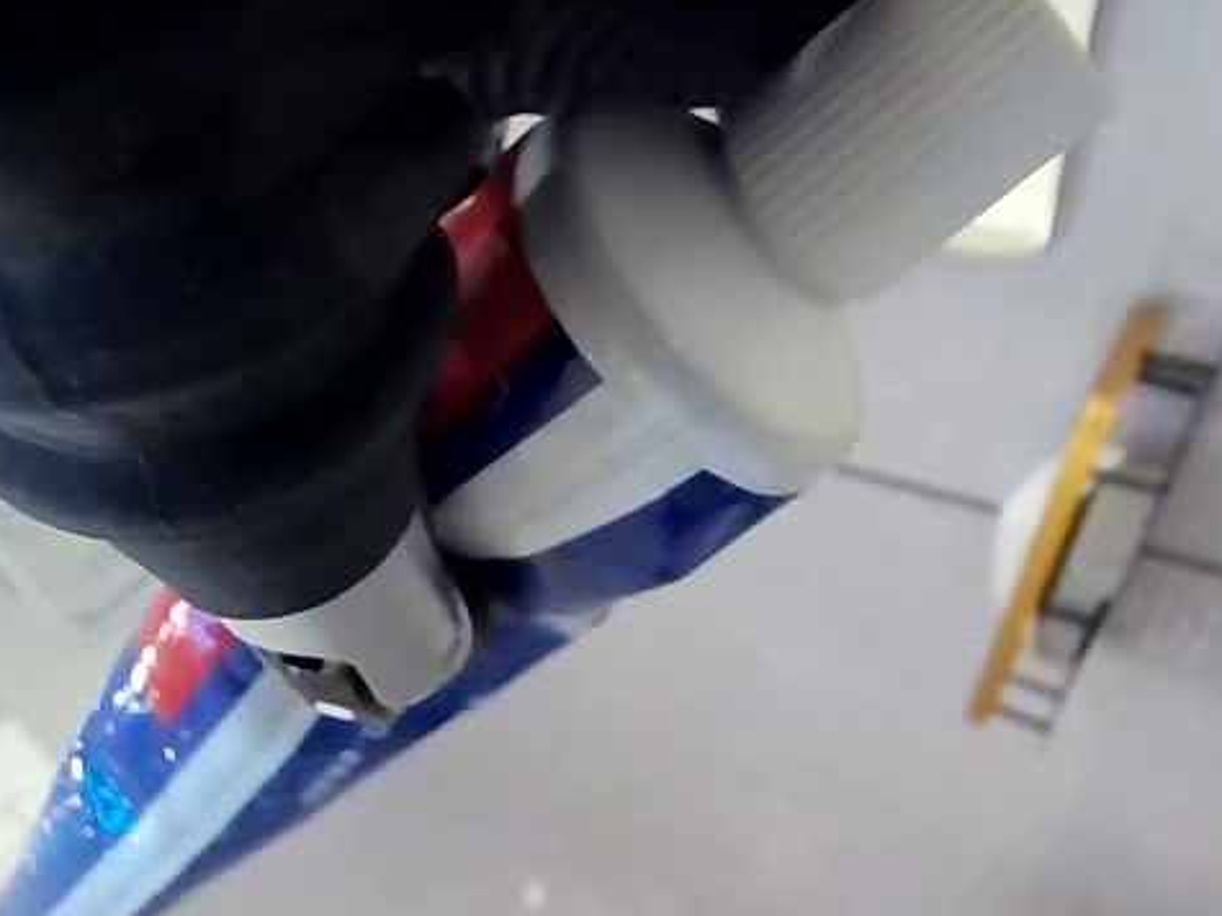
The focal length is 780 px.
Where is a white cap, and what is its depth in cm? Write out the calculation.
Pixel: (948, 86)
Opposite edges: (832, 27), (979, 212)
Span in the image = √((979 − 832)² + (212 − 27)²) = 236 px
True span ≈ 2.3 cm
Distance from the camera = focal length × true span ÷ span in the image = 780 × 2.3 ÷ 236 = 7.6 cm
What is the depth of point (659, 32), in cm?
7.3
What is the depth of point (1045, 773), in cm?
73.8
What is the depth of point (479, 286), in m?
0.083
